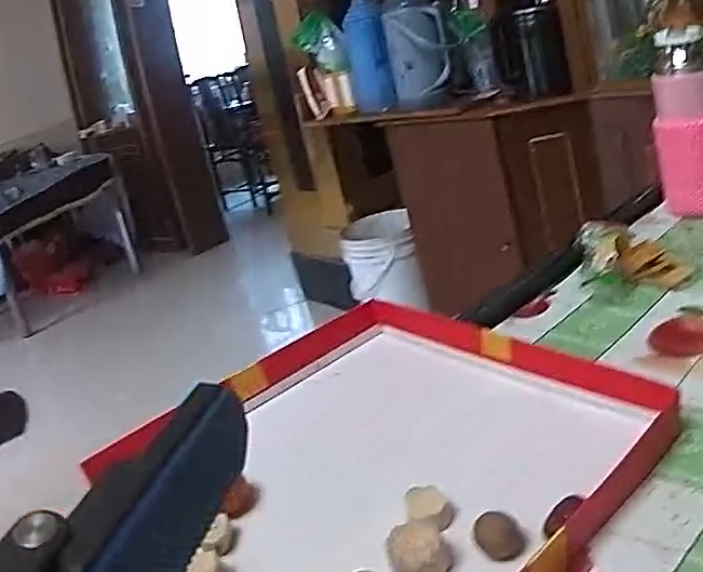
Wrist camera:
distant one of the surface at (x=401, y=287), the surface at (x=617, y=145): the surface at (x=401, y=287)
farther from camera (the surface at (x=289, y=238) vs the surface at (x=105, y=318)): the surface at (x=105, y=318)
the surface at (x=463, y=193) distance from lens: 1.78 m
